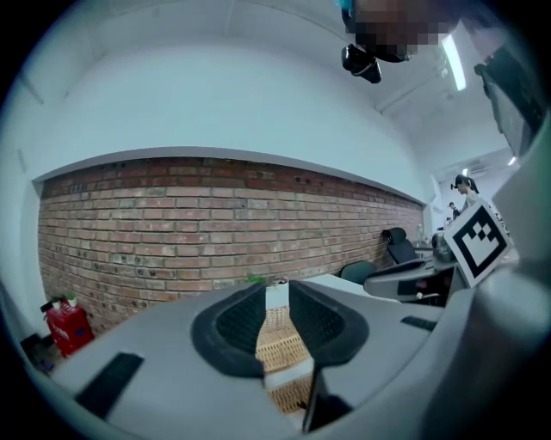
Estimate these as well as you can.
How far is pixel [200, 121] from where the picture was taken, in centimetres? Answer: 48.3 cm.
Depth reading at pixel [374, 143], in centimetres? Answer: 101.5 cm.
Assess if pixel [236, 166] is at a larger distance from the camera than pixel [393, 219]. True or false? Answer: False.
What's the range from the camera to pixel [241, 168], in centimetres? Answer: 67.5 cm.
depth of pixel [300, 113]
Use centimetres. Answer: 69.7 cm.
How far away does pixel [319, 281] sit from the point where this was shot, in centimetres? Answer: 68.3 cm.
Tell me how far it is between pixel [236, 166] and pixel [319, 281]. Use centimetres. Answer: 79.9 cm.
